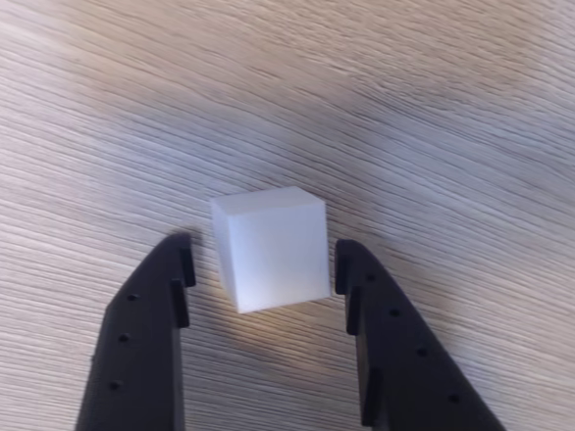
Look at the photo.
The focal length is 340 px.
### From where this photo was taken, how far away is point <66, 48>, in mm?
98

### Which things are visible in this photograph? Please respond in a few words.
A pale cube, two dark gripper fingers, and a wood-grain surface.

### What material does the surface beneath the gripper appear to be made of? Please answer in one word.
Wood.

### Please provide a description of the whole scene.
A plain, pale cube rests on a light surface with a wood-grain pattern. Two dark gripper fingers extend from the lower edge of the view, one on either side of the cube. Soft shadows fall across the surface.

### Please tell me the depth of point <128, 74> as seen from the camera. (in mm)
102

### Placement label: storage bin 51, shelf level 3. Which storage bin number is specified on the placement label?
The placement label specifies storage bin 51.

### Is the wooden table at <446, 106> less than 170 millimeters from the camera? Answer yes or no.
yes

